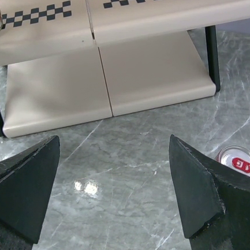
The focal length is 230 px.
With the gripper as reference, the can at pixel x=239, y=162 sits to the right.
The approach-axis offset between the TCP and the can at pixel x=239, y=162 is 88mm.
